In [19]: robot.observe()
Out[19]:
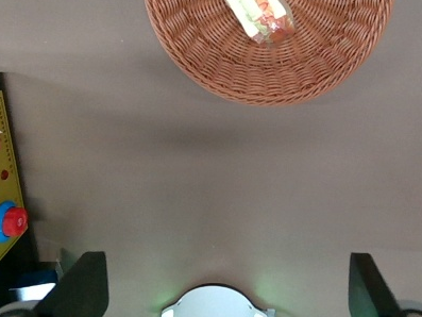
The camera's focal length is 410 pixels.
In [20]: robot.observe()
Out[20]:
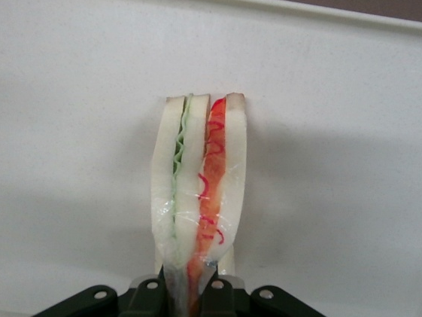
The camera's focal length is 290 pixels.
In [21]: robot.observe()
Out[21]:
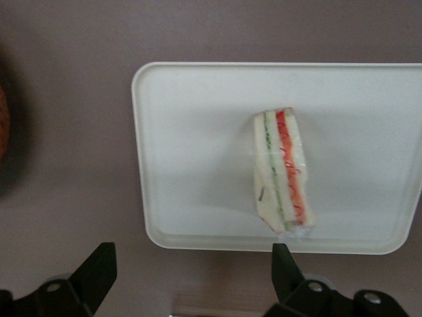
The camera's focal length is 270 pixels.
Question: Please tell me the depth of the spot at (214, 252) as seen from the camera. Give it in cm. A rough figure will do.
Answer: 42

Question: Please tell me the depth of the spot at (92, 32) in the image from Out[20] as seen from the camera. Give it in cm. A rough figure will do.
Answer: 18

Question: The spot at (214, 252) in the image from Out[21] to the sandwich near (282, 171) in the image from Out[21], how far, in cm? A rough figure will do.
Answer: 20

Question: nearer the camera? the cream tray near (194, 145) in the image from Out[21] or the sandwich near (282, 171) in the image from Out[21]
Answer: sandwich

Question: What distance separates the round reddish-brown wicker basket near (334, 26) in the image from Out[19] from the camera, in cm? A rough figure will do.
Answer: 51

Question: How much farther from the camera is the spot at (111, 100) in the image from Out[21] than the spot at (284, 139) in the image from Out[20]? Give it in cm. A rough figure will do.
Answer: 16

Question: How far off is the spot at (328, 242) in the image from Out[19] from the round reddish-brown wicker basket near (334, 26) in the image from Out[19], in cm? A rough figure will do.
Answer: 36

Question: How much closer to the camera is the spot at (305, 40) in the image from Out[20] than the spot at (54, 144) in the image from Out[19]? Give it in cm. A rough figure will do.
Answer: 48

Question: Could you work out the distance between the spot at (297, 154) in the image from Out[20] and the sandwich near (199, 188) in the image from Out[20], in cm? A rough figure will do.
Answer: 8

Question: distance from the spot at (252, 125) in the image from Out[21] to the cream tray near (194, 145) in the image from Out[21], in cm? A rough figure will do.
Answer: 8

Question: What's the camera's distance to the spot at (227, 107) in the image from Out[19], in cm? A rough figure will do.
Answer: 59

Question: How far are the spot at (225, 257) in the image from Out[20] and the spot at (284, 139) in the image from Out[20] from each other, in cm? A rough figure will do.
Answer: 9

